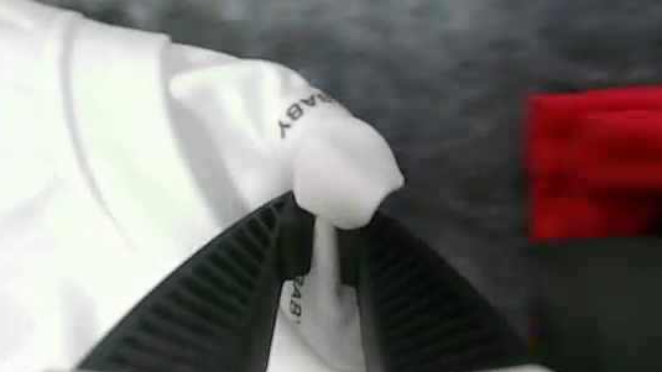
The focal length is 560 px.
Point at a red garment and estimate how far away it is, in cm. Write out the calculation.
Position in the image: (623, 148)
Edges: (631, 88), (645, 226)
Size in the image = √((645 − 631)² + (226 − 88)²) = 139 px
Physical size ≈ 2.8 cm
Depth = focal length × physical size ÷ size in the image = 560 × 2.8 ÷ 139 = 11.3 cm
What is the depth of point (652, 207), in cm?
11.1
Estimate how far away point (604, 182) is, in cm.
11.2
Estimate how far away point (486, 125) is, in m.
0.138
